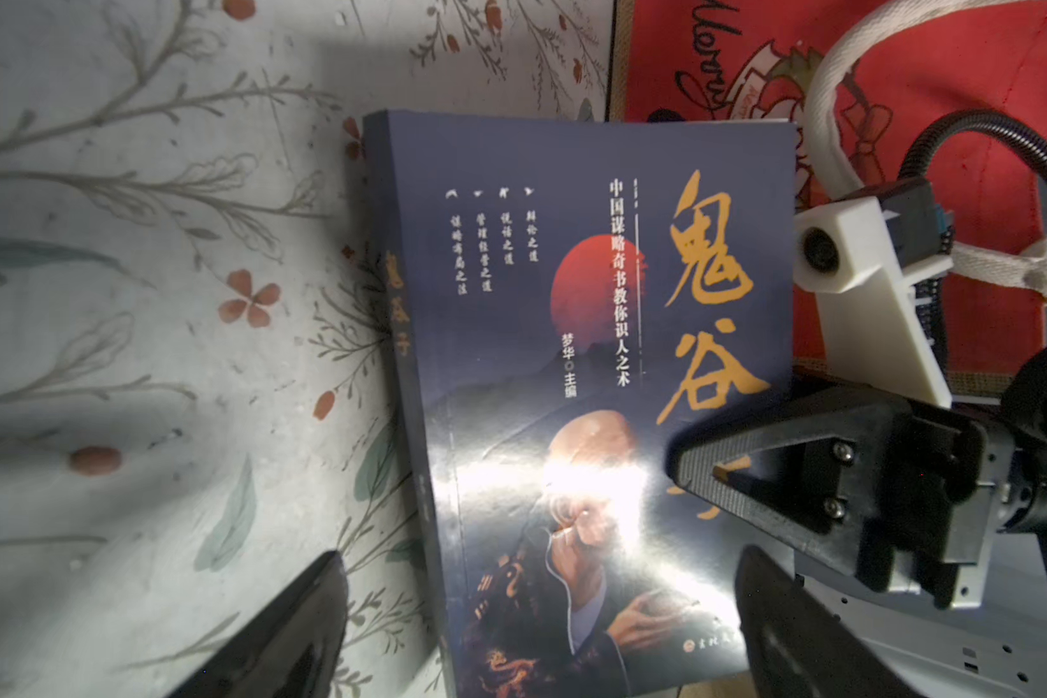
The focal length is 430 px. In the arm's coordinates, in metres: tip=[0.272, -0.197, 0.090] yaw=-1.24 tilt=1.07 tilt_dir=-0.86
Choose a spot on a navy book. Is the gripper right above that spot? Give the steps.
Navy book: at (587, 255)
Spot straight below the gripper: (330, 482)
Offset right in the picture ~ 0.054 m
Offset up in the picture ~ 0.065 m
Picture right, in the arm's axes = (cos(yaw), sin(yaw)) = (cos(-1.24), sin(-1.24)) = (0.325, -0.946)
Picture up, in the arm's axes = (-sin(yaw), cos(yaw)) = (0.946, 0.325)
Move = offset right * picture right + offset up * picture up = 0.054 * (0.325, -0.946) + 0.065 * (0.946, 0.325) = (0.079, -0.030) m
Goal = tip + move = (0.272, -0.197) + (0.079, -0.030) = (0.351, -0.227) m
Length of the move = sqrt(0.079**2 + (-0.030)**2) = 0.085 m
Lined up (within 0.02 m)? 0.085 >= 0.02, so no
